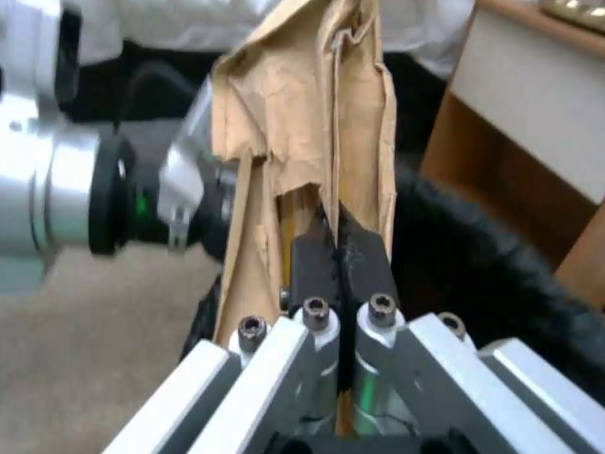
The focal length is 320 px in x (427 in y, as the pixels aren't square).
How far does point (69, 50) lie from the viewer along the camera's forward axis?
213mm

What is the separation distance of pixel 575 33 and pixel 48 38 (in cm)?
71.0

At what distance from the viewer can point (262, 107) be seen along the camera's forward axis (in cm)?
15.9

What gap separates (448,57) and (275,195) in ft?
2.522

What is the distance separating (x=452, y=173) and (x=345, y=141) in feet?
2.954

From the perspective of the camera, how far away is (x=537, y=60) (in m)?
0.581

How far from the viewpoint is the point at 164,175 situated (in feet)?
0.733

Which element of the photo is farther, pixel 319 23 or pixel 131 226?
pixel 131 226

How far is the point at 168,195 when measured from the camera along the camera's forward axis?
225 millimetres

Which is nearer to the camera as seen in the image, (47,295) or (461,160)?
(47,295)

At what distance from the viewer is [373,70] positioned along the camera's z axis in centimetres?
16.3

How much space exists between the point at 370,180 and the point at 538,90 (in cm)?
61.0

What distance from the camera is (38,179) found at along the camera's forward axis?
0.192m

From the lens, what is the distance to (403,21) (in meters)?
0.647

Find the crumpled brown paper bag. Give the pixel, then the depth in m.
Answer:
(299, 124), 0.155 m

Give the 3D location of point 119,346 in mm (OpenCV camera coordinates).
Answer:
(-325, 159, 554)

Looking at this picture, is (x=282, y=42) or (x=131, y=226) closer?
(x=282, y=42)

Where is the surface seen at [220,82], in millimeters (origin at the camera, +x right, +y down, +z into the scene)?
(-44, -59, 171)
